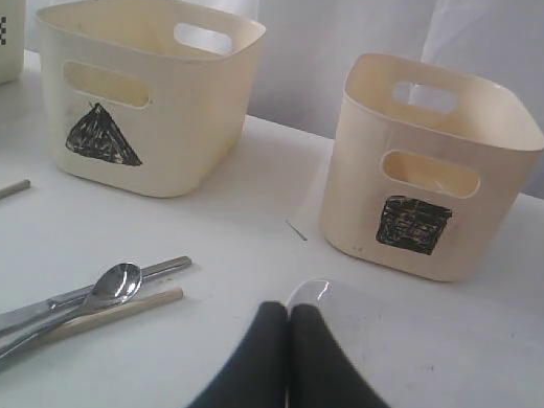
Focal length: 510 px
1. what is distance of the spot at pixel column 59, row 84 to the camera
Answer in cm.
47.0 centimetres
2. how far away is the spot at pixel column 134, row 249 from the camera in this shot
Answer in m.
0.457 metres
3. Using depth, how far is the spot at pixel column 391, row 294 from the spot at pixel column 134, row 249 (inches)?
9.1 inches
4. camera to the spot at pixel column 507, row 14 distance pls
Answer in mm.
644 millimetres
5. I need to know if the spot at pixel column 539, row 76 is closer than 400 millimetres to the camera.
No
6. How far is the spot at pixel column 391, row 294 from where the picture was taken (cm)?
45.7 centimetres
